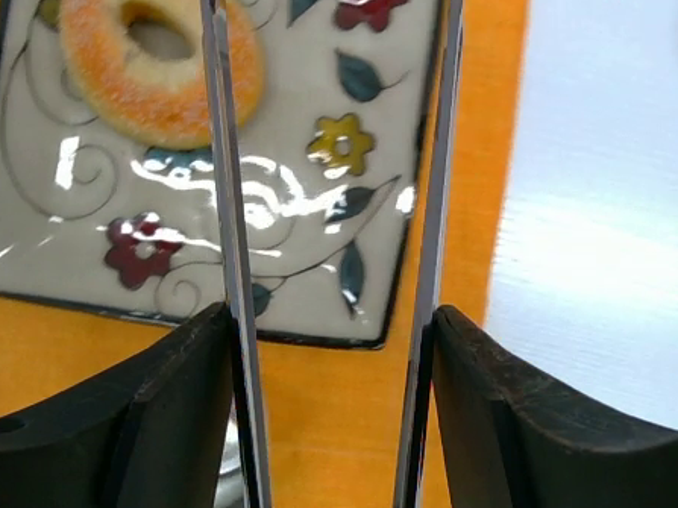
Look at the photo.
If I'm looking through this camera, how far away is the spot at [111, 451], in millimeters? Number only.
77
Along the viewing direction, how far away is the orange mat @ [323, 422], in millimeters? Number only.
315
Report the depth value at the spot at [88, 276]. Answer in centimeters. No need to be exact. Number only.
30
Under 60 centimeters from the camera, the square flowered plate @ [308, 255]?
yes
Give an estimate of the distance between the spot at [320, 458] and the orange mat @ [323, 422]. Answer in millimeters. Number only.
20
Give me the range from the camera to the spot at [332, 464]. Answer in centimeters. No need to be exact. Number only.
32
